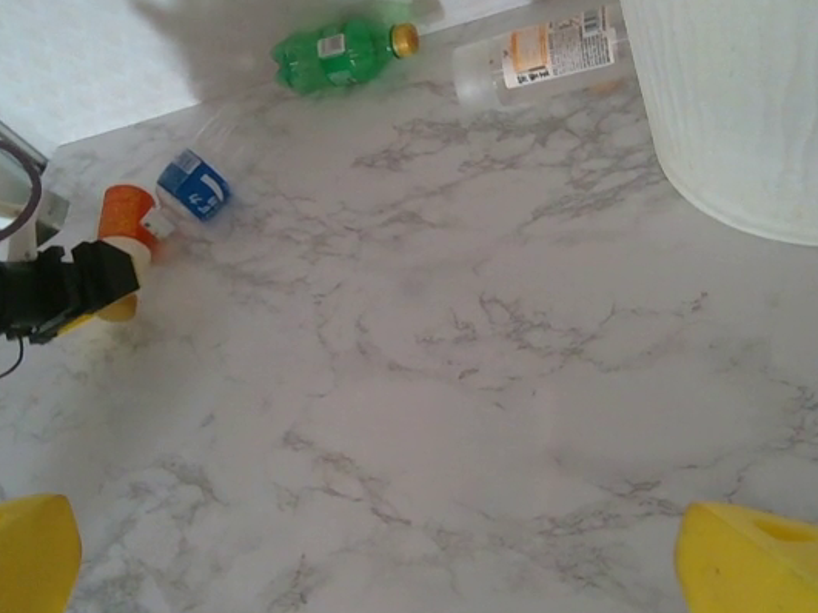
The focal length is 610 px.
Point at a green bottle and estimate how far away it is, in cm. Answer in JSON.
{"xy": [335, 56], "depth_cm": 60.6}
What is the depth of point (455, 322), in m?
0.45
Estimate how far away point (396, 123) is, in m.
0.59
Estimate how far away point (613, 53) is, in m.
0.46
